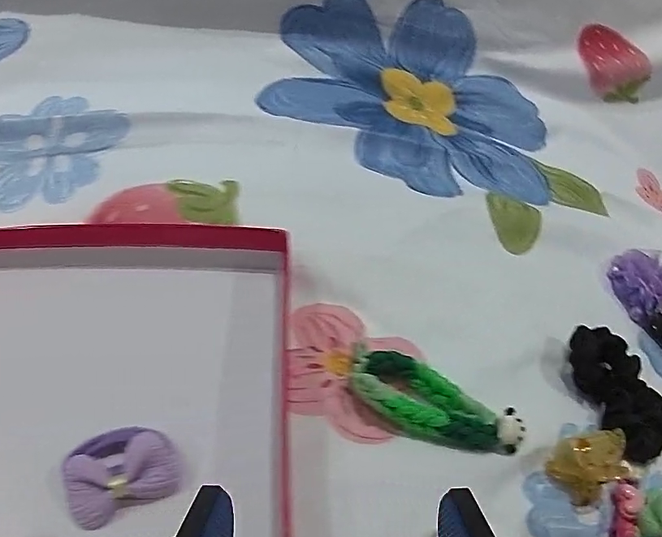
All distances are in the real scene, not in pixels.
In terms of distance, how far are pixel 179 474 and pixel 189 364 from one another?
0.190 ft

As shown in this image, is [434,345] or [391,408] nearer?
[391,408]

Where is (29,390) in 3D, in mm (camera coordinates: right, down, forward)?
(-145, 52, 204)

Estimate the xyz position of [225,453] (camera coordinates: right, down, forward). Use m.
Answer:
(-0.046, 0.078, 0.199)

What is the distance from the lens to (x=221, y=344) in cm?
24.2

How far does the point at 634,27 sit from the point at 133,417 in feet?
2.207

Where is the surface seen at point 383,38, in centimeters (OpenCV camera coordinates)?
(5.0, -23.0, 45.7)

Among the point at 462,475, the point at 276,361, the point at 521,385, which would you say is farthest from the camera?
the point at 521,385

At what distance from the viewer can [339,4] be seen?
0.425 m

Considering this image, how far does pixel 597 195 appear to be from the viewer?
447 mm

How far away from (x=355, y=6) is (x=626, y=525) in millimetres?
460

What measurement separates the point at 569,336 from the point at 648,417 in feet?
0.242

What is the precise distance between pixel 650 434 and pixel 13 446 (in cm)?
33.5

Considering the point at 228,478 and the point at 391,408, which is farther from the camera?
the point at 391,408

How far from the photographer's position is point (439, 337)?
27.0 centimetres

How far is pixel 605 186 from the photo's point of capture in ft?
1.534

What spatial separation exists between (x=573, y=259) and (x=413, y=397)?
7.98 inches

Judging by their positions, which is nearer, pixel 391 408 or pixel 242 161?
pixel 391 408

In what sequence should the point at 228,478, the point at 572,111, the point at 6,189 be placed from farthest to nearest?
the point at 572,111 > the point at 6,189 > the point at 228,478

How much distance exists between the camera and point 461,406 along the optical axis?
23.2cm

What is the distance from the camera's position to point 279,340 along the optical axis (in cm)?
24.4

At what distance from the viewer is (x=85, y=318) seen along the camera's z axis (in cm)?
24.1

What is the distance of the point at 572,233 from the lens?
0.380 metres
